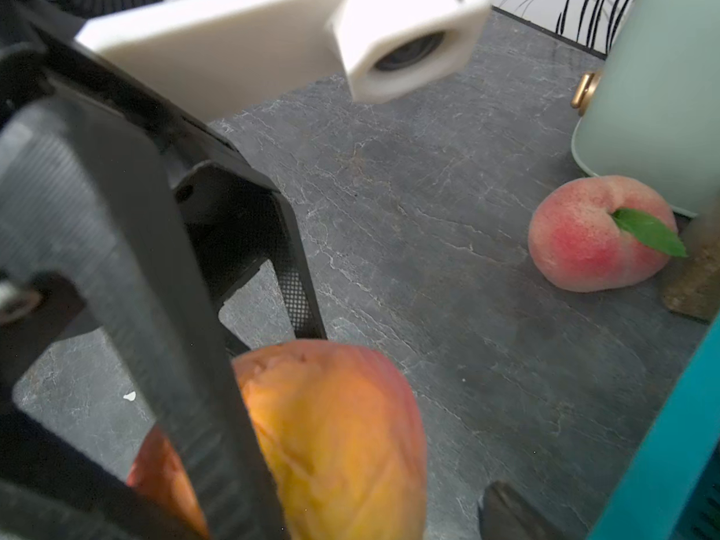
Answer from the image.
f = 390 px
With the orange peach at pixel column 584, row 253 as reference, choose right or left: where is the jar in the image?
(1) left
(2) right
(2) right

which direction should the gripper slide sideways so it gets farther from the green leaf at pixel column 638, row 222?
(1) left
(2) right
(1) left

